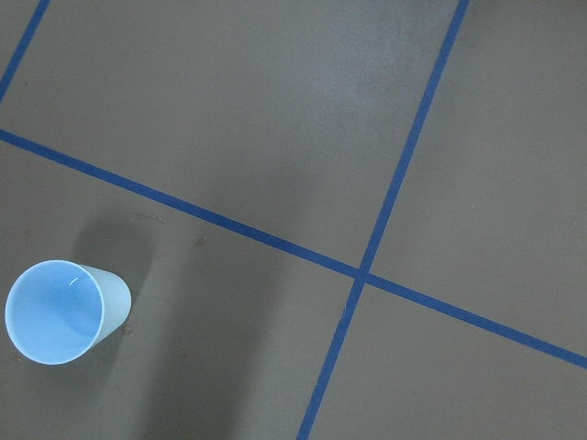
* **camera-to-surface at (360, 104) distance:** 41.8 centimetres
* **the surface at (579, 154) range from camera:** 41.3 centimetres
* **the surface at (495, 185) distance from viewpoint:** 41.0 centimetres
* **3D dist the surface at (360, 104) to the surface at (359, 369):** 25.4 centimetres
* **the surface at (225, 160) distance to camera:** 41.2 centimetres
